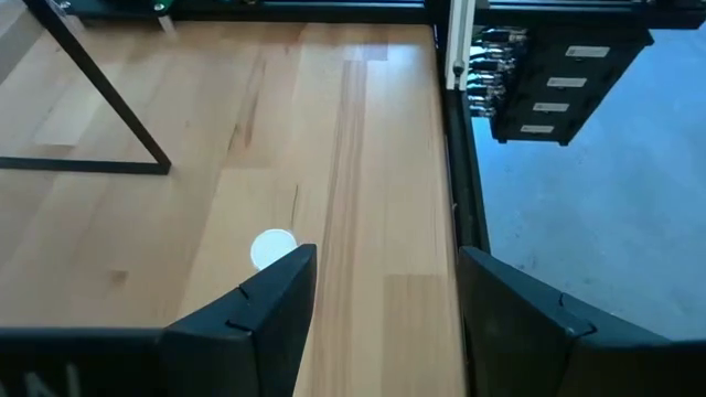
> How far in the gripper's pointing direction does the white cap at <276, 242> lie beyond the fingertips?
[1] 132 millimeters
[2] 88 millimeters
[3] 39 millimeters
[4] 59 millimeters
[2] 88 millimeters
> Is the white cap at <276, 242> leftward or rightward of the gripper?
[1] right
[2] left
[2] left
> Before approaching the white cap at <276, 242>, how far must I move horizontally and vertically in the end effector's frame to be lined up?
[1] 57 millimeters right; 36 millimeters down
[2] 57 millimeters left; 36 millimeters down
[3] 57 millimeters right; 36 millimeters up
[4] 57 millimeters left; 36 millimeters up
[2] 57 millimeters left; 36 millimeters down
